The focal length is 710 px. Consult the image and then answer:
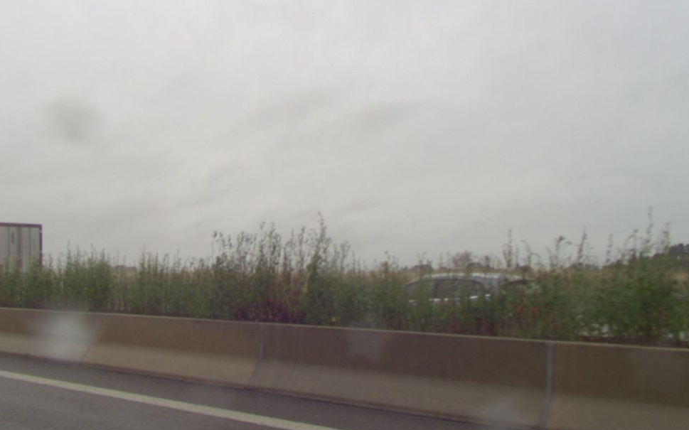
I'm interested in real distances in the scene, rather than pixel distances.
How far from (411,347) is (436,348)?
32cm

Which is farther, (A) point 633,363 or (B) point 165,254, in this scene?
(B) point 165,254

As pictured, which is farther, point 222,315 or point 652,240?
point 222,315

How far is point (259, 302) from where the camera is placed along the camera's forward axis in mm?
9411

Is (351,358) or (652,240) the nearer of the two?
(652,240)

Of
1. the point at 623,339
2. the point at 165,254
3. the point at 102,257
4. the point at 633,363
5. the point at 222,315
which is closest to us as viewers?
the point at 633,363

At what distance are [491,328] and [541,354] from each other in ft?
4.05

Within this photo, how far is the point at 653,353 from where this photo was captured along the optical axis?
614 centimetres

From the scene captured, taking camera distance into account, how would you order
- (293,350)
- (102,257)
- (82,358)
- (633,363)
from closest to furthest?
(633,363) → (293,350) → (82,358) → (102,257)

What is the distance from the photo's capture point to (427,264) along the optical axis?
28.9 ft

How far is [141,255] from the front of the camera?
12.0 meters

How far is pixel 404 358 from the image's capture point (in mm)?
7421

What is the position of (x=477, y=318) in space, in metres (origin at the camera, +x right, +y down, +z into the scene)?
(1.46, 1.14, 8.04)

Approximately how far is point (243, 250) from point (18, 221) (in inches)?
1073

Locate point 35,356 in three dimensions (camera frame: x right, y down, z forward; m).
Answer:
(-5.04, 2.24, 11.04)

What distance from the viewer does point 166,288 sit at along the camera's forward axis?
11.1 meters

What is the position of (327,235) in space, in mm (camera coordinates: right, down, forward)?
(-246, 273, 9441)

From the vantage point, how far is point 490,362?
22.6ft

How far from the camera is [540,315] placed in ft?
25.0

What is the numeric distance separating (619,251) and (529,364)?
1.54 m

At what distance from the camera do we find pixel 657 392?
6.07m

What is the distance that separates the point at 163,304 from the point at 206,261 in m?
1.18

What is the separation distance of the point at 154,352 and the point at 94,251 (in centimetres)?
316
